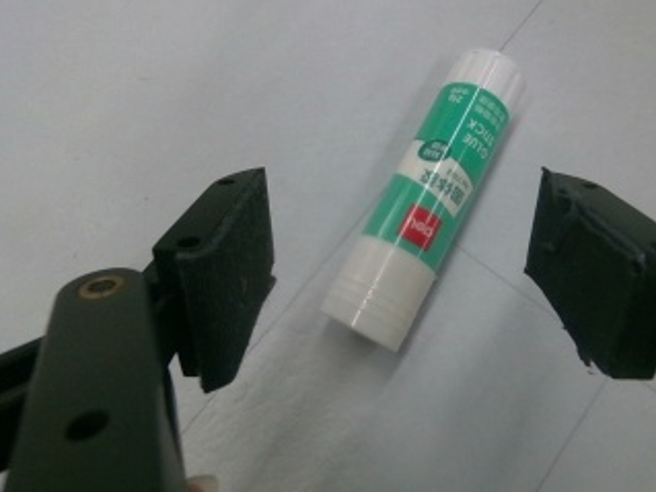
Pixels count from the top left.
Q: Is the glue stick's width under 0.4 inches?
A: No.
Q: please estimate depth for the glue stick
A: 4.8 inches.
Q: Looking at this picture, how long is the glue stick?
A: 3.7 inches.
